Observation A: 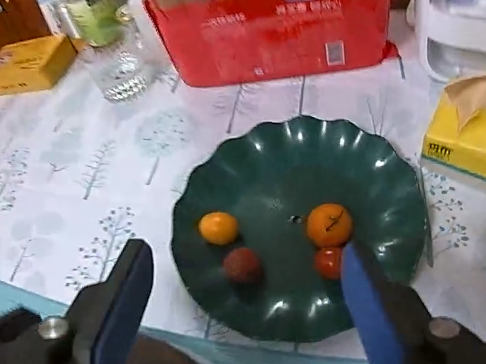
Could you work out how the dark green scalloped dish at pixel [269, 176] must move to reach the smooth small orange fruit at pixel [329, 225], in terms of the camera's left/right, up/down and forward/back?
right: 0.047 m; down: 0.035 m; back: 0.090 m
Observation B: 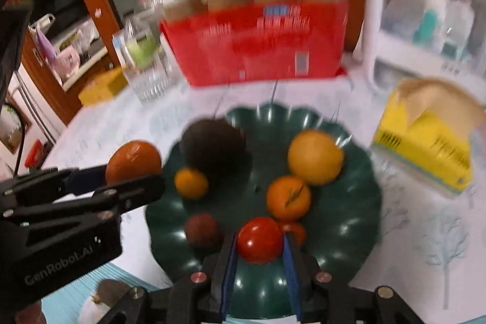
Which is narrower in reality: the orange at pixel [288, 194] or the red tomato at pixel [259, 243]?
the red tomato
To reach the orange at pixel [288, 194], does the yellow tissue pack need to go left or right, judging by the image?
left
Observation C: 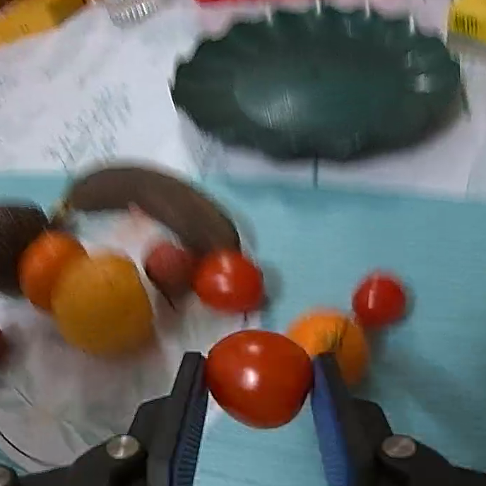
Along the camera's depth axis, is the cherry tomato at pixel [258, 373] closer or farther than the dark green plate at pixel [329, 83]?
closer
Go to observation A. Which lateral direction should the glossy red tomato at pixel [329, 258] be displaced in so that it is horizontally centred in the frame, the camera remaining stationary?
left
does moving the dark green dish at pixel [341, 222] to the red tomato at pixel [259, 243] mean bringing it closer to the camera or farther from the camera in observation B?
closer
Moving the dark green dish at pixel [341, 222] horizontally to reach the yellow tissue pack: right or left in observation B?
right
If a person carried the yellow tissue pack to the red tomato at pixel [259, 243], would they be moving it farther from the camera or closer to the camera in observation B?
closer
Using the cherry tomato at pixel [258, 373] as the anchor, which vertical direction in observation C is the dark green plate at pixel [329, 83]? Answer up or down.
up
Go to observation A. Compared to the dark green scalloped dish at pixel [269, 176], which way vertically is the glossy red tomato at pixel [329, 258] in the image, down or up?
down
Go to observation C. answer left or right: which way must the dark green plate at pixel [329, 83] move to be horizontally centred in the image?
left
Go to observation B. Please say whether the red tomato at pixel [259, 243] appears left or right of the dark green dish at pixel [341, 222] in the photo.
left
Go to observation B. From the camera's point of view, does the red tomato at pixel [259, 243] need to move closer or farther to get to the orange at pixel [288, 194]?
farther
